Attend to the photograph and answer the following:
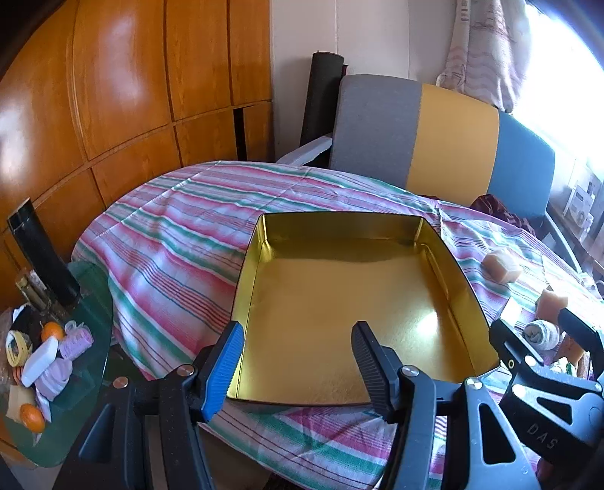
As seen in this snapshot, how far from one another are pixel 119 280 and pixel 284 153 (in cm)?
136.2

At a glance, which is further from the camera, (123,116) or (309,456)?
(123,116)

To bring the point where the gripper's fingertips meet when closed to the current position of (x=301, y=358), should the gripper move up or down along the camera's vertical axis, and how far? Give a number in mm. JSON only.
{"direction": "down", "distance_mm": 68}

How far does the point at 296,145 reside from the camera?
1.351 metres

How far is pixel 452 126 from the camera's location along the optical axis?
68.7 centimetres

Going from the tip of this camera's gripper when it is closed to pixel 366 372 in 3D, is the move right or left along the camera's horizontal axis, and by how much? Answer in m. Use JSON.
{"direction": "right", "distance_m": 0.030}

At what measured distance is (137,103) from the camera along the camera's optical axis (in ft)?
1.715

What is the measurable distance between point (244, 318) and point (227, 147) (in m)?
1.080

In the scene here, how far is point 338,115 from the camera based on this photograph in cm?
91.0

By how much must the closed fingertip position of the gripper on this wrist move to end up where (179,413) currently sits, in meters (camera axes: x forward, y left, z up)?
(-0.078, 0.035, -0.010)

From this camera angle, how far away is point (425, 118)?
73.3 centimetres

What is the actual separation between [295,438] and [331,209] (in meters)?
0.404

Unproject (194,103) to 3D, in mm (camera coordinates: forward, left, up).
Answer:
(750, 440, 689)

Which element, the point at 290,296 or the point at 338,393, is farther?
the point at 290,296

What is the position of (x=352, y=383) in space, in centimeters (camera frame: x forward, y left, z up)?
(21.3, -5.7, -12.5)

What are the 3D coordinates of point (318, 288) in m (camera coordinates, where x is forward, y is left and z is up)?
(0.309, -0.029, -0.033)

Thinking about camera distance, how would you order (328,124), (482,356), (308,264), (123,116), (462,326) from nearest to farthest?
(482,356) < (462,326) < (308,264) < (123,116) < (328,124)

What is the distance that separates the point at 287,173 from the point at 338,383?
534 mm

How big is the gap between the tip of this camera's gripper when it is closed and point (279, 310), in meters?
0.157

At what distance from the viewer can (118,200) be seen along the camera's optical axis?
571 mm

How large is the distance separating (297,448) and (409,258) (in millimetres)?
313

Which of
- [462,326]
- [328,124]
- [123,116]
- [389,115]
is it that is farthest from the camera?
[328,124]

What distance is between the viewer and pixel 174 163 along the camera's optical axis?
0.809m

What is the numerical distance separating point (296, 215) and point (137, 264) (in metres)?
0.296

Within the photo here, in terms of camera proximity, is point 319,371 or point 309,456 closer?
point 309,456

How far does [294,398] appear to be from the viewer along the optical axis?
20.4 cm

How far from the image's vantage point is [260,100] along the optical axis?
43.66 inches
